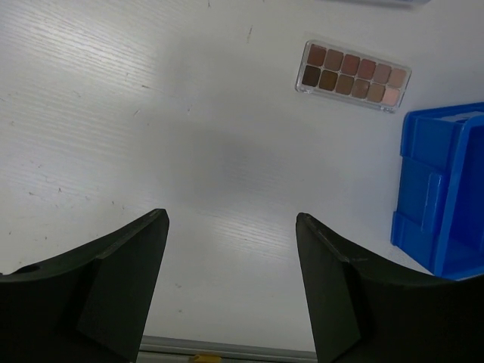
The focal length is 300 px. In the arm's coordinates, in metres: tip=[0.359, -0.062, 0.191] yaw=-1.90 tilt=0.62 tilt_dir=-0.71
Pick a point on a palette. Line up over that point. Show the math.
Palette: at (352, 76)
Going straight down, the gripper lands at: (193, 150)
Offset right in the picture ≈ 0.174 m
Offset up in the picture ≈ 0.076 m
Picture right, in the arm's axes = (cos(yaw), sin(yaw)) = (cos(-1.90), sin(-1.90)) = (-0.323, -0.946)
Picture up, in the arm's axes = (-sin(yaw), cos(yaw)) = (0.946, -0.323)
Move = offset right × picture right + offset up × picture up = 0.174 × (-0.323, -0.946) + 0.076 × (0.946, -0.323) = (0.016, -0.189) m
Target = tip + move = (0.359, -0.062) + (0.016, -0.189) = (0.375, -0.251) m
Length of the move = √(0.016² + (-0.189)²) = 0.190 m
Already lined up (within 0.02 m)? 0.190 ≥ 0.02, so no
